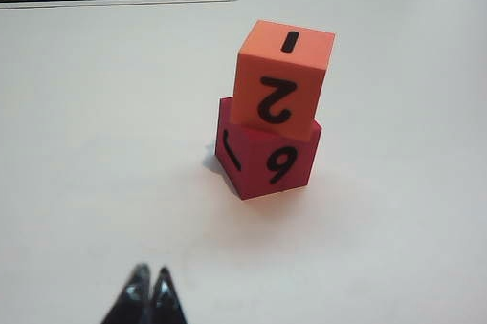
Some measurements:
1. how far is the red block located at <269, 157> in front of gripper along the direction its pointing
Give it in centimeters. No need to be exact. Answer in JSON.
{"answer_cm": 16}
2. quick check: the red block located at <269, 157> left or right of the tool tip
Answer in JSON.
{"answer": "right"}
